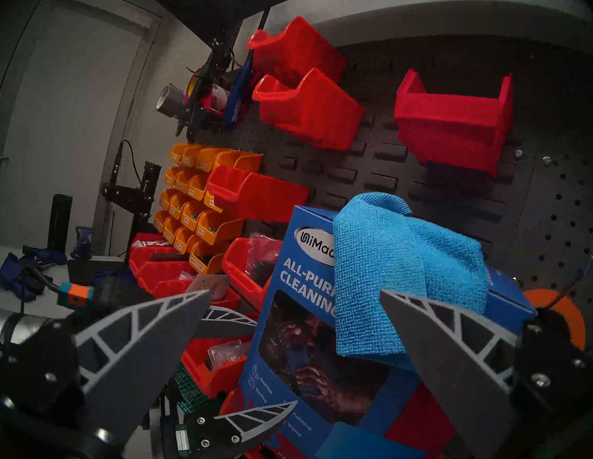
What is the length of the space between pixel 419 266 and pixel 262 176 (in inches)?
11.12

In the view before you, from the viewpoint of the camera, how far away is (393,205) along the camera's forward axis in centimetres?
20.4

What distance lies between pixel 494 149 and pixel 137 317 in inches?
11.86

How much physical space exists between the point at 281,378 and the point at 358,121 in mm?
387

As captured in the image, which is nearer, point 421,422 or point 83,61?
point 421,422

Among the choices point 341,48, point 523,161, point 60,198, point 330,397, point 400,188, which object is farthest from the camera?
point 60,198

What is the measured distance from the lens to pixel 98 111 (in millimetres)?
1722

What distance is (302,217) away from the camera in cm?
21.5

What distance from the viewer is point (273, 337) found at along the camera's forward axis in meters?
0.228

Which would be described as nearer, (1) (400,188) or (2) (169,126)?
(1) (400,188)

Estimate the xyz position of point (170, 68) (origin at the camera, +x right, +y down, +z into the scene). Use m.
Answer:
(-0.903, -1.153, 1.598)

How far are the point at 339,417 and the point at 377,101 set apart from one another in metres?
0.439

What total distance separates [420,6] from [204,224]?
721 mm

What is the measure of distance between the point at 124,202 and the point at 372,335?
76.3cm

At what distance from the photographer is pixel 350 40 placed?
584mm

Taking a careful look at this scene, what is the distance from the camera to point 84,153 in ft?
5.754

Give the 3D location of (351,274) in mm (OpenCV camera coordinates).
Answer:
(36, 29, 161)

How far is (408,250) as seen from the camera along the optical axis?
0.503ft

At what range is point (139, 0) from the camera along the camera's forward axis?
5.118ft

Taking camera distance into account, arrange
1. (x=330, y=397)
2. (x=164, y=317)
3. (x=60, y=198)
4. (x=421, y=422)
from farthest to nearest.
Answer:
1. (x=60, y=198)
2. (x=330, y=397)
3. (x=421, y=422)
4. (x=164, y=317)

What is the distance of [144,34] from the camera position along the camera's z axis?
173.2 centimetres

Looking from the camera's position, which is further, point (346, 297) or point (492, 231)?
point (492, 231)

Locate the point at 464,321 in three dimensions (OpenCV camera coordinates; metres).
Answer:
(0.053, 0.029, 0.072)
